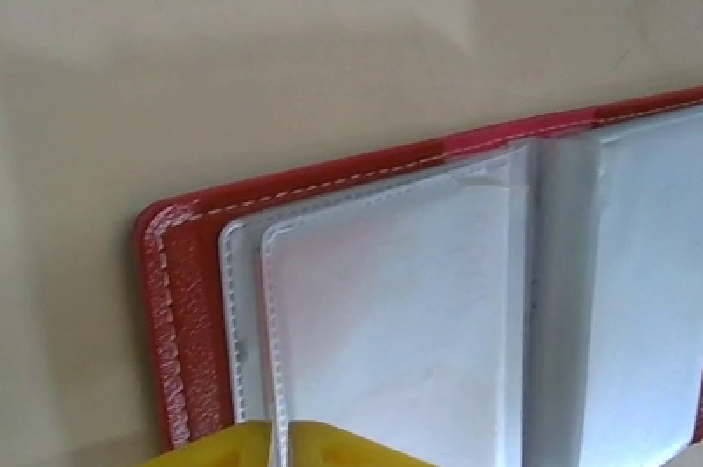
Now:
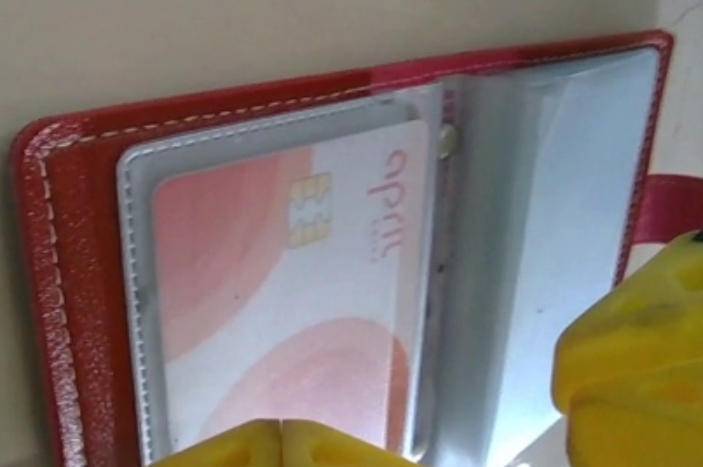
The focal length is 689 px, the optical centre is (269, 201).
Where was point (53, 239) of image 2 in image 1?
[168, 302]
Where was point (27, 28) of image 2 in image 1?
[149, 126]
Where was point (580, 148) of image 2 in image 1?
[663, 201]
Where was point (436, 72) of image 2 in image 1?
[509, 136]
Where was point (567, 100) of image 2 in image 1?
[646, 156]
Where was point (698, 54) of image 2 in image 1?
out of view
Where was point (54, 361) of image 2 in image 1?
[170, 405]
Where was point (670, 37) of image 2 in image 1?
out of view
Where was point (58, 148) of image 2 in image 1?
[172, 226]
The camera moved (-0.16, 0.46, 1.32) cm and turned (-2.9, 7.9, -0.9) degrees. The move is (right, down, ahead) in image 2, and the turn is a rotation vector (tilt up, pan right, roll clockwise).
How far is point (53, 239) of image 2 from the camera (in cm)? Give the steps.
Match in image 1: (168, 302)
Lens distortion: small
With the camera's turn undone = (168, 302) rotated by (2.9, -7.9, 0.9) degrees = (68, 267)
Parallax in y = 267 − 239 = 28 px
Pixels from centre = 267 − 201 = 66 px
Depth = (focal length × move down − pixels from centre × move ahead) ÷ parallax = (689 × 0.46 − 66 × 1.32) ÷ 28 = (316.94 − 87.12) ÷ 28 = 229.82 ÷ 28 = 8.2 cm
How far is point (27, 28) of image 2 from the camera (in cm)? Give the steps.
Match in image 1: (149, 126)
Lens distortion: small
With the camera's turn undone = (149, 126) rotated by (2.9, -7.9, 0.9) degrees = (48, 84)
Parallax in y = 84 − 28 = 56 px
Pixels from centre = 84 − 201 = -117 px
Depth = (focal length × move down − pixels from centre × move ahead) ÷ parallax = (689 × 0.46 − (-117) × 1.32) ÷ 56 = (316.94 − (-154.44)) ÷ 56 = 471.38 ÷ 56 = 8.4 cm
